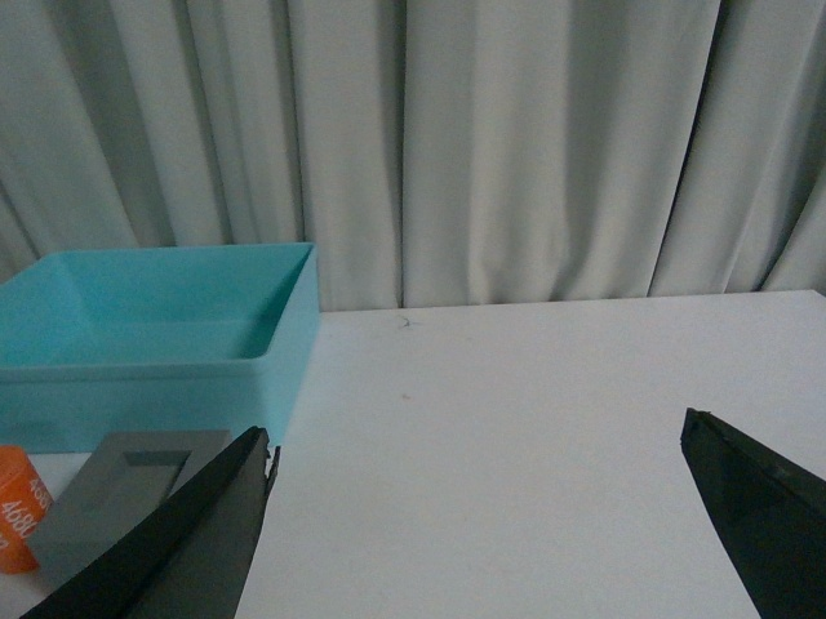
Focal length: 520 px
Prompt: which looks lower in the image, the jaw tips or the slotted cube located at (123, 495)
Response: the slotted cube located at (123, 495)

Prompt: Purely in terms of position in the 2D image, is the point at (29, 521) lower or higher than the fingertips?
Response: lower

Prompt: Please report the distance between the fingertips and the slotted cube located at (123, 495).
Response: 0.321 meters

